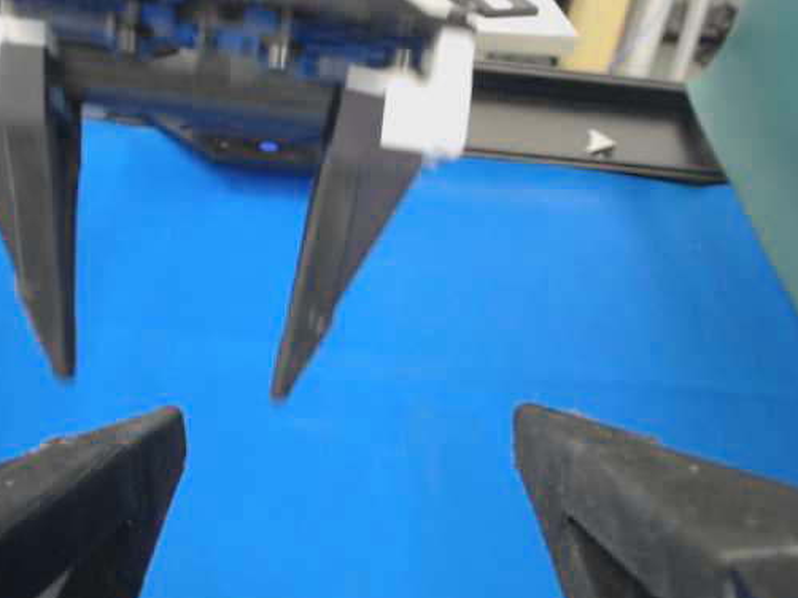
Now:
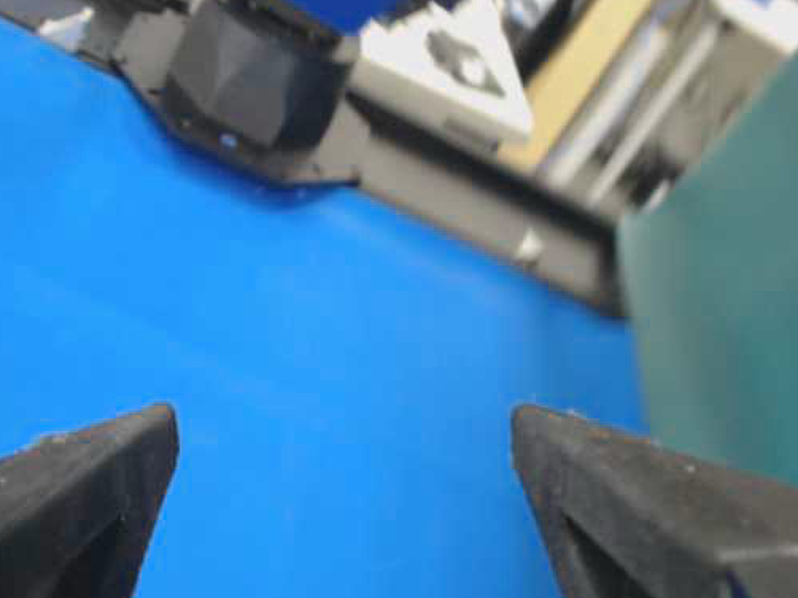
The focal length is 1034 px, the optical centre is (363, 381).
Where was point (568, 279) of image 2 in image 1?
[648, 160]
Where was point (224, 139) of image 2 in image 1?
[264, 146]
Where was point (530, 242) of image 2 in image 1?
[597, 139]
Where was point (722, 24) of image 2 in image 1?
out of view
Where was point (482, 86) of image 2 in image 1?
[513, 10]
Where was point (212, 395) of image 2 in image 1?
[320, 386]
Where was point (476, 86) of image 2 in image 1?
[506, 13]
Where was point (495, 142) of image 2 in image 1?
[552, 57]
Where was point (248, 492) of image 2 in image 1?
[381, 465]
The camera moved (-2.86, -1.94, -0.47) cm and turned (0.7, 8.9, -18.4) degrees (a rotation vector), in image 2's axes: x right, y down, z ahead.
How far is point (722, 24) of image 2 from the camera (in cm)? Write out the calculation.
Same point in image 1: out of view, so can't triangulate
Estimated depth ≈ 242.1 cm
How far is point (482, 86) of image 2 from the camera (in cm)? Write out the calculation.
Same point in image 1: (513, 10)
Lens distortion: small
Without the rotation = (513, 10) rotated by (-0.7, -8.9, 18.4) degrees = (458, 70)
Shift in x = 458 − 482 = -24 px
Pixels from centre = 458 − 363 = 95 px
Depth = (focal length × move right − pixels from centre × move ahead) ÷ shift = (1034 × (-2.86) − 95 × (-0.47)) ÷ (-24) = (-2957.24 − (-44.65)) ÷ (-24) = -2912.59 ÷ (-24) = 121.4 cm
